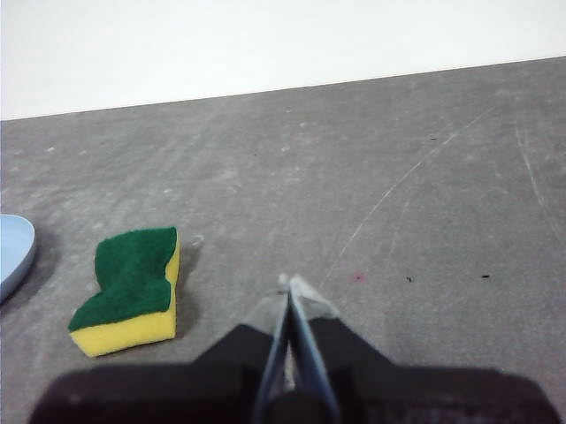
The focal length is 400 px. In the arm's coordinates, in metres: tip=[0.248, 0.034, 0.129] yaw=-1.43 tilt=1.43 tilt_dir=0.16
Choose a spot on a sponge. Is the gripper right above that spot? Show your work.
Sponge: at (129, 290)
Where the gripper would land: below the image
Gap right in the image ≈ -0.123 m
Gap up in the image ≈ 0.114 m
Image right, in the arm's axes = (cos(yaw), sin(yaw)) = (cos(-1.43), sin(-1.43)) = (0.140, -0.990)
Image up, in the arm's axes = (-sin(yaw), cos(yaw)) = (0.990, 0.140)
Move = gap right × image right + gap up × image up = -0.123 × (0.140, -0.990) + 0.114 × (0.990, 0.140) = (0.096, 0.138) m
Target = tip + move = (0.248, 0.034) + (0.096, 0.138) = (0.344, 0.172) m
Distance to move = √(0.096² + 0.138²) = 0.168 m
Lined up (within 0.02 m)? 0.168 ≥ 0.02, so no
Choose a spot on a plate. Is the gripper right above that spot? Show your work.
Plate: at (15, 252)
Where the gripper would land: below the image
Gap right in the image ≈ -0.279 m
Gap up in the image ≈ 0.212 m
Image right, in the arm's axes = (cos(yaw), sin(yaw)) = (cos(-1.43), sin(-1.43)) = (0.140, -0.990)
Image up, in the arm's axes = (-sin(yaw), cos(yaw)) = (0.990, 0.140)
Move = gap right × image right + gap up × image up = -0.279 × (0.140, -0.990) + 0.212 × (0.990, 0.140) = (0.171, 0.306) m
Target = tip + move = (0.248, 0.034) + (0.171, 0.306) = (0.419, 0.340) m
Distance to move = √(0.171² + 0.306²) = 0.351 m
Lined up (within 0.02 m)? 0.351 ≥ 0.02, so no
